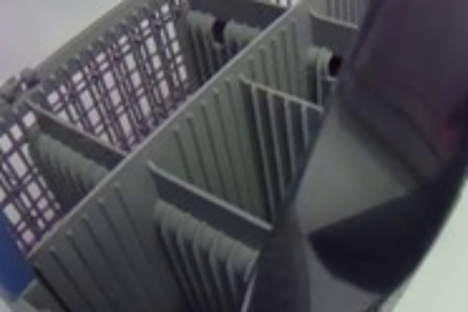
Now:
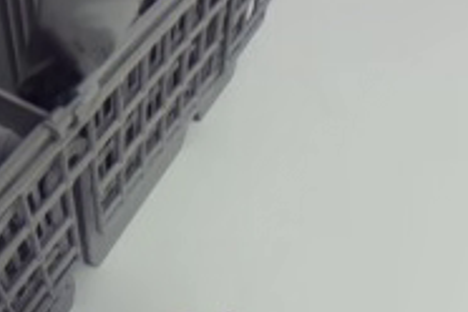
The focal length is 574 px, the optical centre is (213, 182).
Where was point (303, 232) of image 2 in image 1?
out of view
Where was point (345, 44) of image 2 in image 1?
out of view
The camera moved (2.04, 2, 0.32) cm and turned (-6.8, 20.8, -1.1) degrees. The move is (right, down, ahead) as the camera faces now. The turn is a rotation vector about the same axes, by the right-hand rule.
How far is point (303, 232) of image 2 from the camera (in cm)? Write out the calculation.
Same point in image 1: out of view, so can't triangulate
Depth by eye ≈ 27.4 cm
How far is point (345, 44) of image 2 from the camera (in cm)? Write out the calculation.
Same point in image 1: out of view, so can't triangulate
Depth by eye ≈ 35.8 cm
